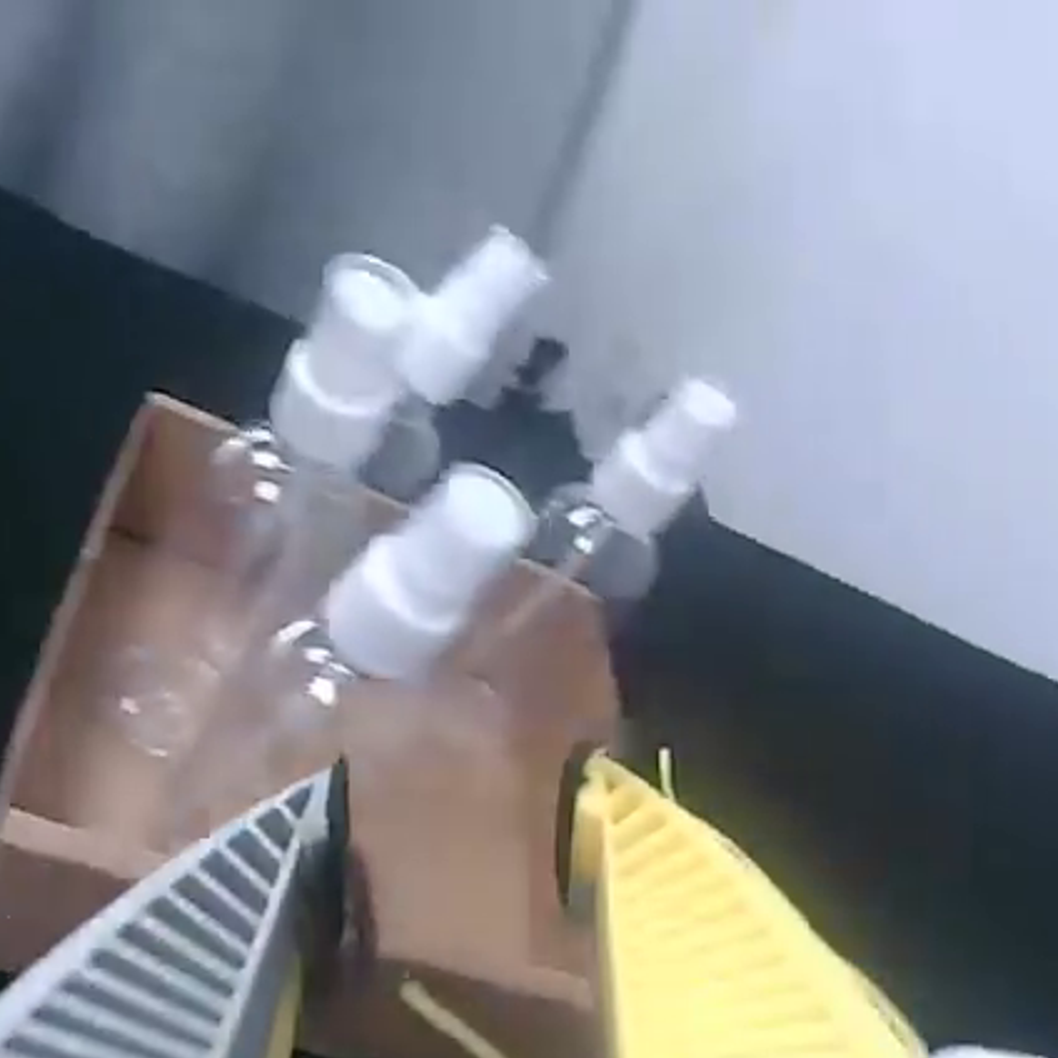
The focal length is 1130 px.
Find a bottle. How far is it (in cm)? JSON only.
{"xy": [457, 323], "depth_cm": 28.5}
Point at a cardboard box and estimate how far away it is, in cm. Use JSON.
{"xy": [452, 837], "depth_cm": 34.4}
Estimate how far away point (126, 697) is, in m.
0.31
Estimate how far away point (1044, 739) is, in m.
0.61
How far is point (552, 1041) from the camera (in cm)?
28.0
